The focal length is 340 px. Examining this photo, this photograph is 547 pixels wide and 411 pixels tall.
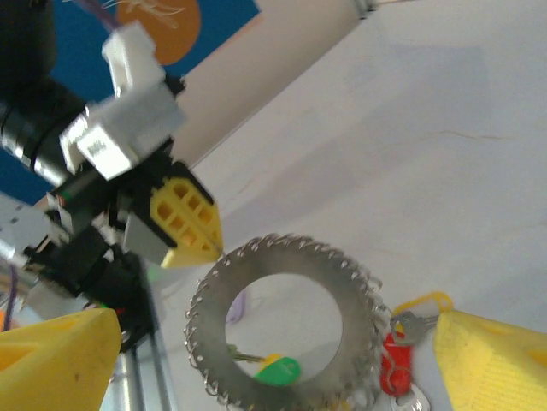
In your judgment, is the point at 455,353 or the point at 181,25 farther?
the point at 181,25

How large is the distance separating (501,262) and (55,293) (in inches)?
19.61

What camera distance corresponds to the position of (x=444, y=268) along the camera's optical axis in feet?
0.918

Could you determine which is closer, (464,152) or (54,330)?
(54,330)

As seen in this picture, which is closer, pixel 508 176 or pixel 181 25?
pixel 508 176

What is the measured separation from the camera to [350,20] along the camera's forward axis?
2.726ft

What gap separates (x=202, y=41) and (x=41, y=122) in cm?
57.7

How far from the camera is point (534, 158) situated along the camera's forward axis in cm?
30.0

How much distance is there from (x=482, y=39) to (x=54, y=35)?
1.669ft

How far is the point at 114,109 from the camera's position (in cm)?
14.8

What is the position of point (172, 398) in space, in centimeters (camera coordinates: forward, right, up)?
(34.1, -10.2, -19.7)

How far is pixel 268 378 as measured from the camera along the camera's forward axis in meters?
0.281

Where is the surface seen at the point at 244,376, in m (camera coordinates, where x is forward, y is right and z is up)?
(0.245, -0.020, -0.125)

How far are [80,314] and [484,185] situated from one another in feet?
1.104

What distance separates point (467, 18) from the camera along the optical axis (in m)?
0.513

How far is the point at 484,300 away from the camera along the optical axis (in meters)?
0.247

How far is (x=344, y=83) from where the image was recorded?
0.589m
